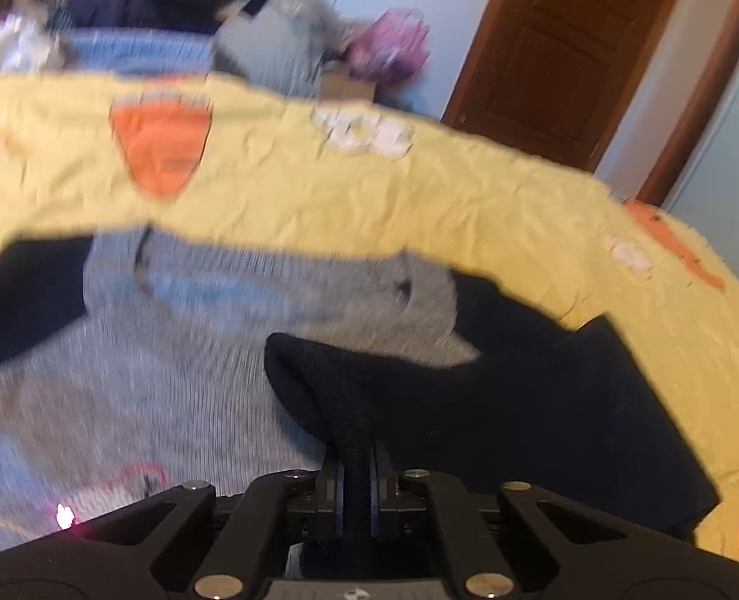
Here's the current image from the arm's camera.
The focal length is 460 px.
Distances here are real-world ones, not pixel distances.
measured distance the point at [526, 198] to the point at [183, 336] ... 34.4 centimetres
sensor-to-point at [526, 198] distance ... 42.1 centimetres
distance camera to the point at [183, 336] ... 20.2 centimetres
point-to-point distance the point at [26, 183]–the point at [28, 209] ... 2.9 centimetres
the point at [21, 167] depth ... 24.7 centimetres
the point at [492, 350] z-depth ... 25.2 centimetres
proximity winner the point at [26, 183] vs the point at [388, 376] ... the point at [388, 376]
